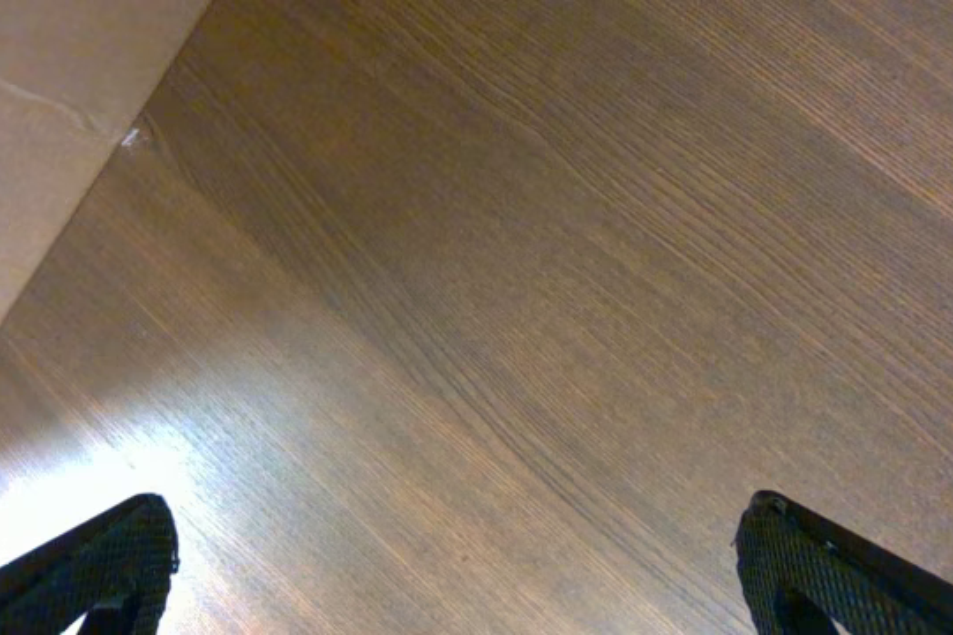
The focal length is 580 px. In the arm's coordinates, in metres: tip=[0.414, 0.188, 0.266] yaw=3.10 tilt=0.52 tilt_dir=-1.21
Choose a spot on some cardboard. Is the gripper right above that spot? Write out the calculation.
Cardboard: pixel (27, 73)
Where the gripper would land: (556, 380)
Gap right in the image: about -0.329 m
Gap up in the image: about 0.193 m
Image right, in the arm's axes = (cos(yaw), sin(yaw)) = (cos(3.10), sin(3.10)) = (-0.999, 0.042)
Image up, in the arm's axes = (-sin(yaw), cos(yaw)) = (-0.042, -0.999)
Move = gap right * image right + gap up * image up = -0.329 * (-0.999, 0.042) + 0.193 * (-0.042, -0.999) = (0.321, -0.207) m
Target = tip + move = (0.414, 0.188) + (0.321, -0.207) = (0.735, -0.019) m
Length of the move = sqrt(0.321^2 + (-0.207)^2) = 0.382 m
Lined up (within 0.02 m)? 0.382 >= 0.02, so no
